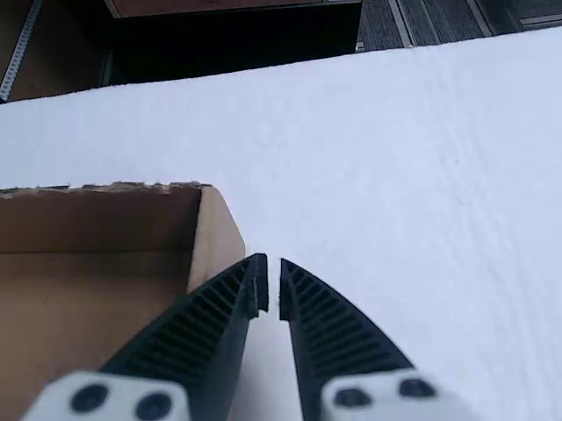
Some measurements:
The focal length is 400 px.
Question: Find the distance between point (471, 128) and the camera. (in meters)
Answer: Close to 0.222 m.

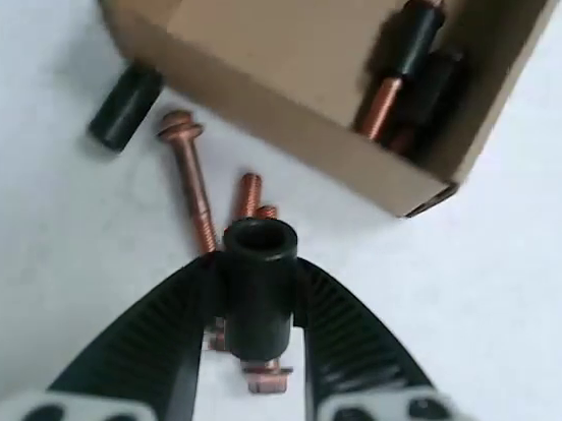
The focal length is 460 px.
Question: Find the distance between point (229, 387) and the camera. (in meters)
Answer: Close to 0.194 m.

